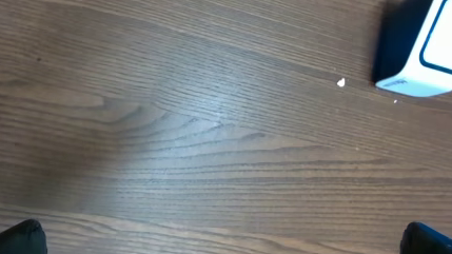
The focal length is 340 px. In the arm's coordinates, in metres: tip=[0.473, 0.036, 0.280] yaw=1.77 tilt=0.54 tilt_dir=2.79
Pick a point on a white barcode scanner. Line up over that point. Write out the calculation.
White barcode scanner: at (435, 27)
Spot straight below the gripper: (137, 150)
Offset right in the image ≈ 0.319 m
Offset up in the image ≈ 0.140 m
Image right, in the arm's axes = (cos(yaw), sin(yaw)) = (cos(1.77), sin(1.77)) = (-0.198, 0.980)
Image up, in the arm's axes = (-sin(yaw), cos(yaw)) = (-0.980, -0.198)
Move = offset right * image right + offset up * image up = 0.319 * (-0.198, 0.980) + 0.140 * (-0.980, -0.198) = (-0.200, 0.285) m
Target = tip + move = (0.473, 0.036) + (-0.200, 0.285) = (0.273, 0.321) m
Distance to move = sqrt((-0.200)^2 + 0.285^2) = 0.348 m
Lined up before the move (within 0.02 m)? 0.348 >= 0.02, so no
